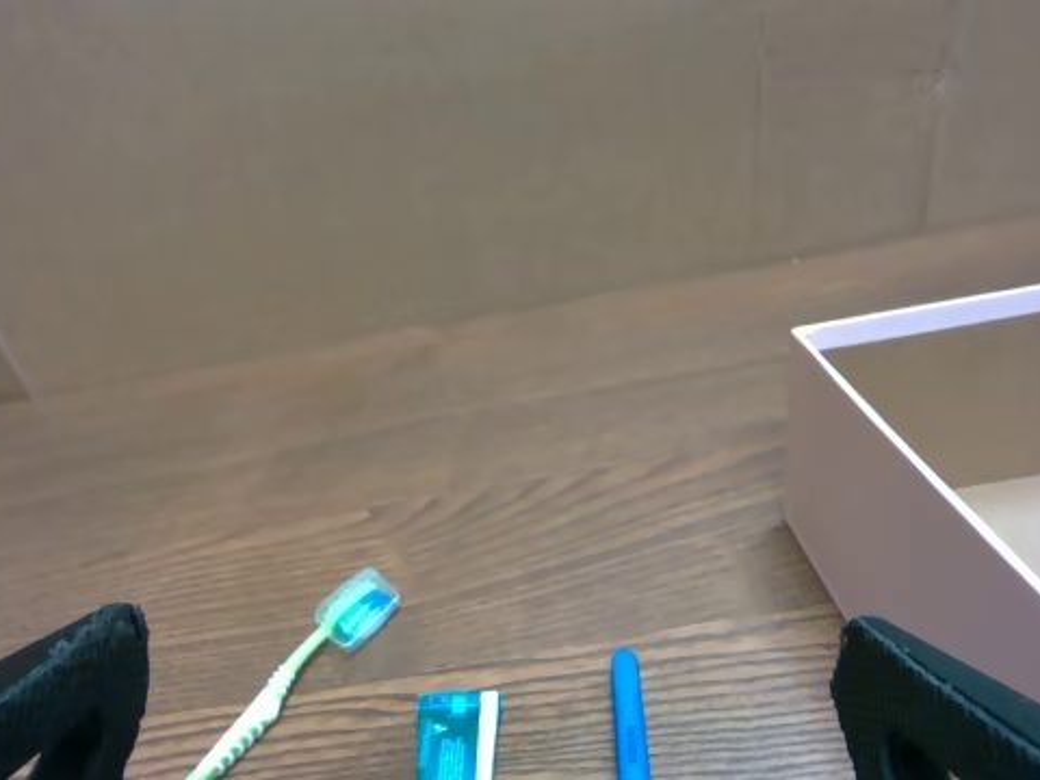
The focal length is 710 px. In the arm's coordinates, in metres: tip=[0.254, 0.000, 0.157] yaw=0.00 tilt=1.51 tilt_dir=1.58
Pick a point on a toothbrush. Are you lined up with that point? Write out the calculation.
Toothbrush: at (267, 705)
Where the gripper would land if lowered straight down: below the image
Offset right in the image ≈ -0.122 m
Offset up in the image ≈ 0.121 m
Image right, in the arm's axes = (cos(yaw), sin(yaw)) = (cos(0.00), sin(0.00)) = (1.000, 0.000)
Image up, in the arm's axes = (-sin(yaw), cos(yaw)) = (0.000, 1.000)
Move = offset right × image right + offset up × image up = -0.122 × (1.000, 0.000) + 0.121 × (0.000, 1.000) = (-0.122, 0.121) m
Target = tip + move = (0.254, 0.000) + (-0.122, 0.121) = (0.132, 0.121) m
Distance to move = √((-0.122)² + 0.121²) = 0.172 m
Lined up (within 0.02 m)? 0.172 ≥ 0.02, so no
